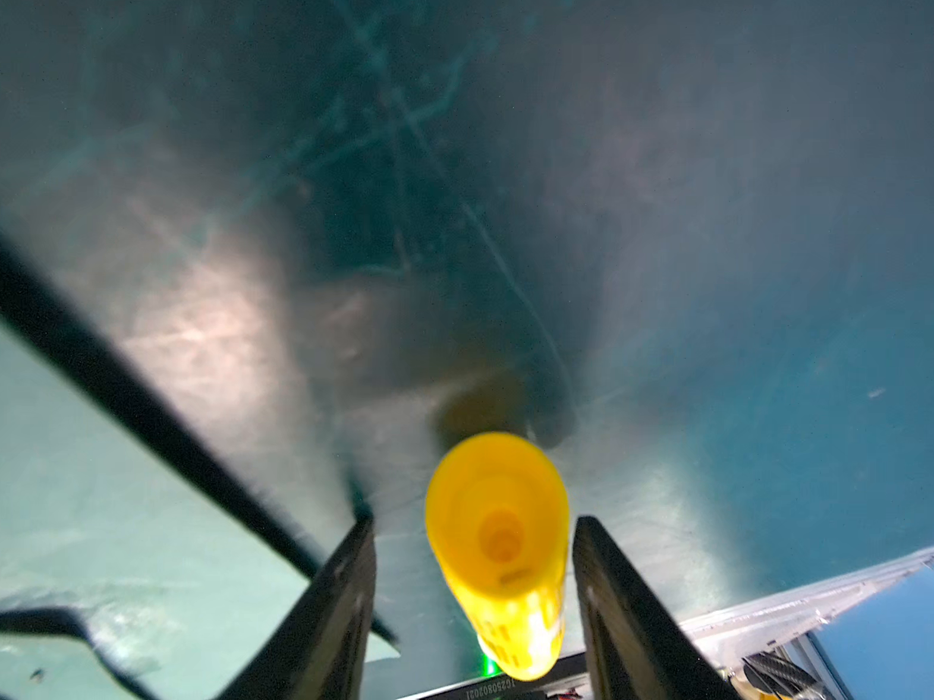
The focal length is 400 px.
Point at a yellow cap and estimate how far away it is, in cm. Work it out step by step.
Position in the image: (496, 510)
Endpoints: (436, 556), (566, 556)
Size in the image = 566 − 436 = 130 px
True size ≈ 2.5 cm
Depth = focal length × true size / size in the image = 400 × 2.5 / 130 = 7.7 cm
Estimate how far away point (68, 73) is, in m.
0.036
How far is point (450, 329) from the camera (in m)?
0.065
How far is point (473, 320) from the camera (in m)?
0.065
